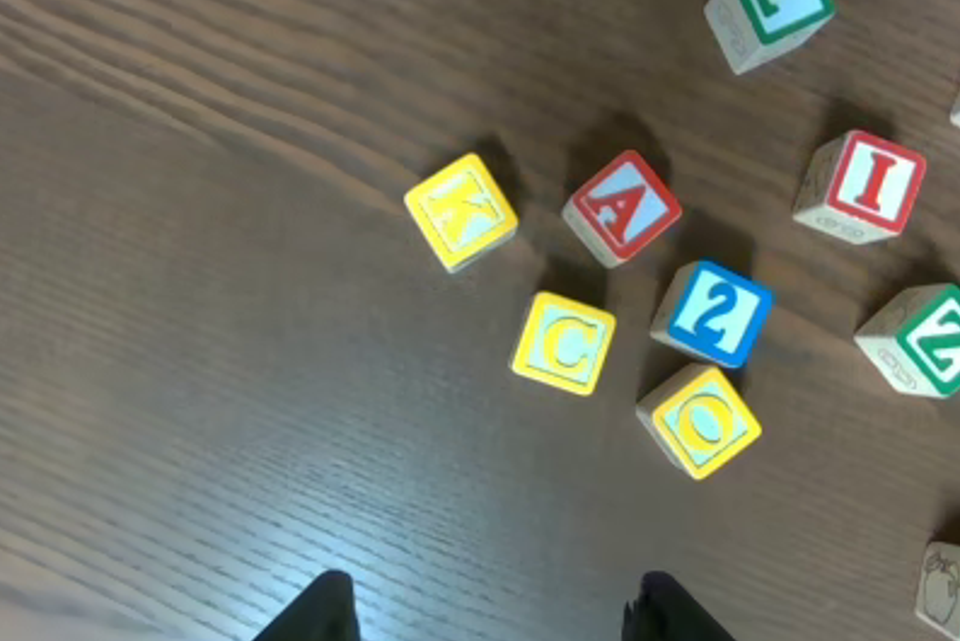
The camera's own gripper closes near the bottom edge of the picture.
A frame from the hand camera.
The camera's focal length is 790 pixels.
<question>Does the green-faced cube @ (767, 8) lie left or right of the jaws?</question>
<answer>I'd say right.</answer>
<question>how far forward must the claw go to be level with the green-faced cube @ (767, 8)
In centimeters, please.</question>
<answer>22.7 centimeters ahead.</answer>
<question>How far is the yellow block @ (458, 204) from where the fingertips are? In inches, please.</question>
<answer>7.7 inches.</answer>
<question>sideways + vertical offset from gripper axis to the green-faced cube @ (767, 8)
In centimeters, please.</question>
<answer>The gripper should go 9.9 centimeters right and 5.6 centimeters up.</answer>
